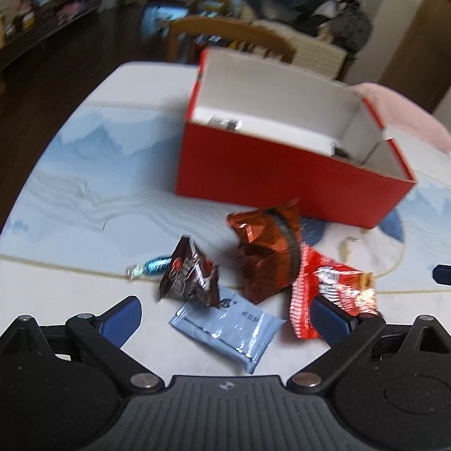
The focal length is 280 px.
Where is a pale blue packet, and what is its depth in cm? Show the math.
Position in the image: (226, 328)
Edges: (194, 303), (267, 347)
Size in the image = √((267 - 194)² + (347 - 303)²) = 85 px
Physical size ≈ 7.6 cm
Depth = focal length · physical size / size in the image = 280 · 7.6 / 85 = 25.0 cm
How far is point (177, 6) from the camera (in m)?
2.580
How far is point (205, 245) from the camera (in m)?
0.291
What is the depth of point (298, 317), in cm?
24.5
